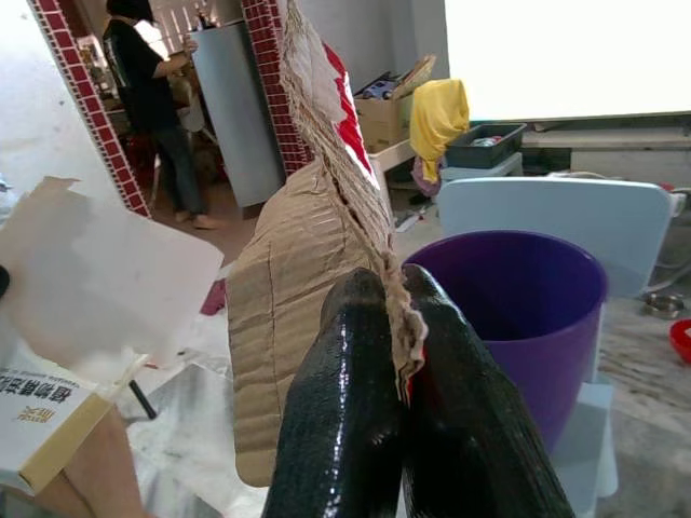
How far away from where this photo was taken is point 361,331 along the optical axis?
0.066m

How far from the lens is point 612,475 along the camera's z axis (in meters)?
0.823

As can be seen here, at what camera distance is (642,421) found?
0.947 meters

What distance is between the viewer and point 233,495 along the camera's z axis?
992 mm

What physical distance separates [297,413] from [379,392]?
0.011 m

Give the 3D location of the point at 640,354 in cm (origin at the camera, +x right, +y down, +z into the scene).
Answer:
(75.2, 25.2, 110.5)

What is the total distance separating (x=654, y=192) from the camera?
0.642 meters

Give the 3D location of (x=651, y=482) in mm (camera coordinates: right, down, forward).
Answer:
(590, 437, 842)

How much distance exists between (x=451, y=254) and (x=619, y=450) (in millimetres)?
585

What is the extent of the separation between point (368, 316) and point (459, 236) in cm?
70.1

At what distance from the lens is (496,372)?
0.069 meters

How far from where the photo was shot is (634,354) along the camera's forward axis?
1.110 meters

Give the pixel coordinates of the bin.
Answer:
(528, 302)

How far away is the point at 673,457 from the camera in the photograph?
0.872 m
